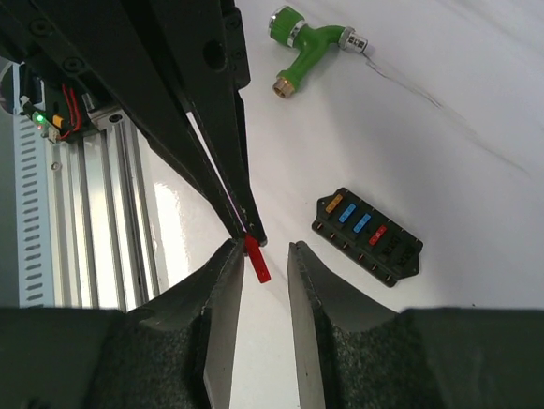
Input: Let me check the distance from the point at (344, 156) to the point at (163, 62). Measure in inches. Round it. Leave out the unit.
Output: 11
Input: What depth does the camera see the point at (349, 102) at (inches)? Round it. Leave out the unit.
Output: 16
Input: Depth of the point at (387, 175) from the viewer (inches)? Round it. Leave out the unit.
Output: 15
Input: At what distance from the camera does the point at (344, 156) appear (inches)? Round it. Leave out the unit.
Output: 15
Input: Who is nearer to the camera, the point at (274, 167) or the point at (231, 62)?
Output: point at (231, 62)
